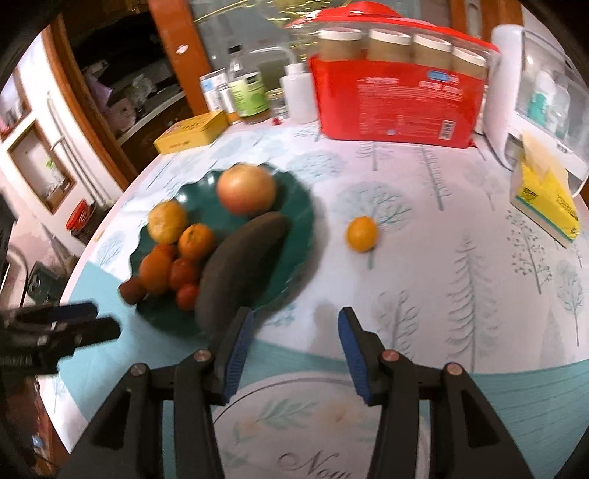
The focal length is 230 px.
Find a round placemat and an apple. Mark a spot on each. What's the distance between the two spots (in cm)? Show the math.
Round placemat: pixel (305, 423), depth ≈ 14.1 cm
Apple: pixel (245, 189), depth ≈ 22.3 cm
Difference across the image ≈ 20.9 cm
Depth difference = 22.3 - 14.1 = 8.2 cm
Straight-line distance = √(difference across the image² + depth difference²) = √(20.9² + 8.2²) = 22.5 cm
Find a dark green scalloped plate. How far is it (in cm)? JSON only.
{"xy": [294, 217], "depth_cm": 24.3}
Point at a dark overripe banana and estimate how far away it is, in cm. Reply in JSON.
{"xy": [239, 265], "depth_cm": 17.9}
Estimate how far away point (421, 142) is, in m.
0.306
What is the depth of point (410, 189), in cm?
25.6
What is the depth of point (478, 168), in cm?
26.0
